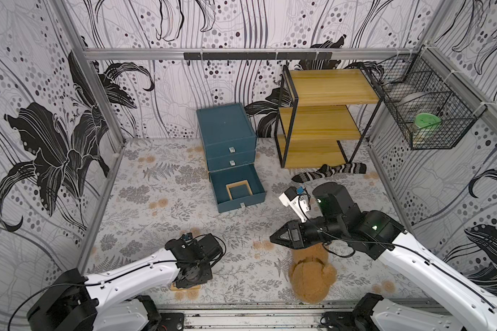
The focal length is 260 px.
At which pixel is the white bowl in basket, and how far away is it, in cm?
(420, 102), 80.5 cm
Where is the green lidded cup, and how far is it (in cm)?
(423, 120), 80.9 cm
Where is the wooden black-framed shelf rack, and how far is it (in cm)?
(314, 111), 113.6 cm
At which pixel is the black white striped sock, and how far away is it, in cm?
(325, 171), 109.4 cm
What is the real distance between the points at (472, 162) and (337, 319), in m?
0.595
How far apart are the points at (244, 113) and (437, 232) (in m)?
0.776
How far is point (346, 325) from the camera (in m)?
0.749
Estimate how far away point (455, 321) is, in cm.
49.5
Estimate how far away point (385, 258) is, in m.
0.485
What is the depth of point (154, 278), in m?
0.525
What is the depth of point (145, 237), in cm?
93.6
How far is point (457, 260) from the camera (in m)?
0.798
